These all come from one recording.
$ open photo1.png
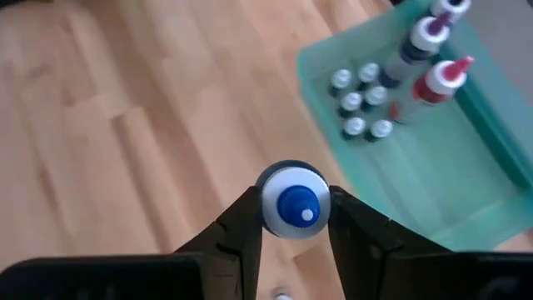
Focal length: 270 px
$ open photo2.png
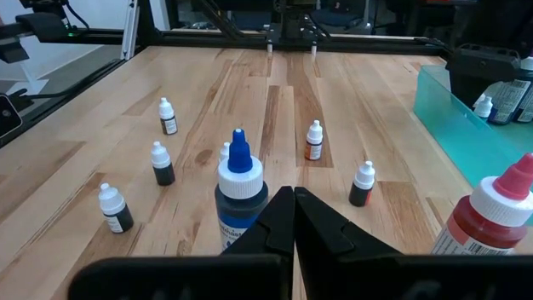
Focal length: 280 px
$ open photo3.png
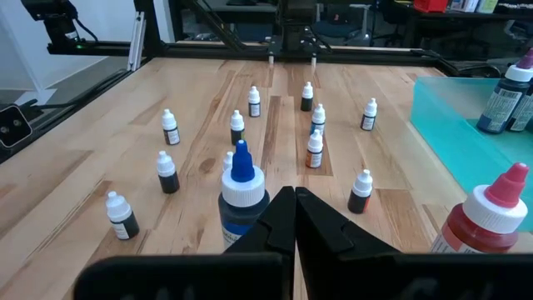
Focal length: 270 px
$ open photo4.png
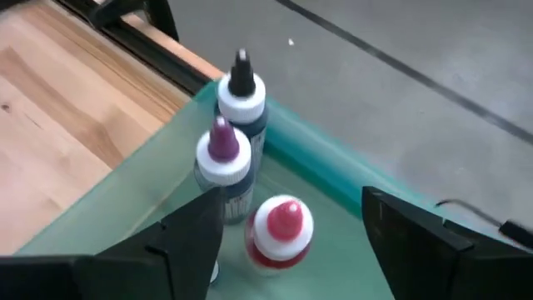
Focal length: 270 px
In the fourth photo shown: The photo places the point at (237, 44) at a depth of 137.5 centimeters.
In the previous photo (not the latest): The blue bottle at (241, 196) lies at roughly 16.6 centimeters from the camera.
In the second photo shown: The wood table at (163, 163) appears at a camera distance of 27.8 centimeters.
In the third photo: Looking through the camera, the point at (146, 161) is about 34.1 centimeters away.
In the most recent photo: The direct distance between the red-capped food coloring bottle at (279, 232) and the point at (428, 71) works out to 158.4 centimeters.
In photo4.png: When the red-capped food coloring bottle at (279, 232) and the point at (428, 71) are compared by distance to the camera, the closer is the red-capped food coloring bottle at (279, 232).
